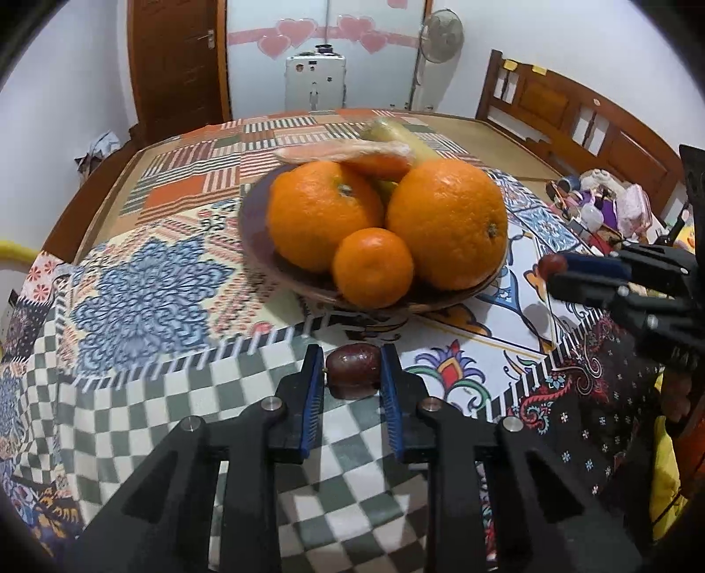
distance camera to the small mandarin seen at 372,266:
10.5 centimetres
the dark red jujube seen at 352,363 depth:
11.3 centimetres
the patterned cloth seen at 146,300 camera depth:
14.7 centimetres
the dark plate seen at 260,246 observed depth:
15.3 centimetres
